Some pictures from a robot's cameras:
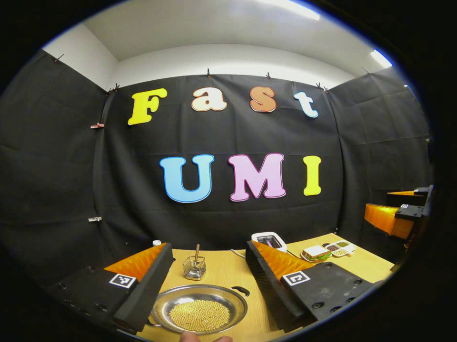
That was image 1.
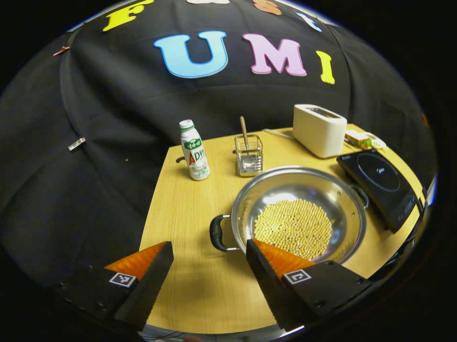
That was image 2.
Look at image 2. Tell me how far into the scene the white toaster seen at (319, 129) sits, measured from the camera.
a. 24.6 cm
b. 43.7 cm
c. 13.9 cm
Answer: b. 43.7 cm
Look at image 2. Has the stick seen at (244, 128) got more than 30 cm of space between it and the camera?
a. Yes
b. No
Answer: a. Yes
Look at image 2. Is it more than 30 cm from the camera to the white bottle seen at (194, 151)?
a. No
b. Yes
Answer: b. Yes
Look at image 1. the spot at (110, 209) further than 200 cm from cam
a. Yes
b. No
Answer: b. No
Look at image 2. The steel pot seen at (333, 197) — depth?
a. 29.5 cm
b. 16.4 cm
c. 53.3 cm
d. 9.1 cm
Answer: a. 29.5 cm
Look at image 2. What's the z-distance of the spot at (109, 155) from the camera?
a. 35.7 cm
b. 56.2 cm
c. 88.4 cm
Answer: b. 56.2 cm
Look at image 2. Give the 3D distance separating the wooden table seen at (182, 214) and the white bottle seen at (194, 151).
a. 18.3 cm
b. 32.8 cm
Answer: a. 18.3 cm
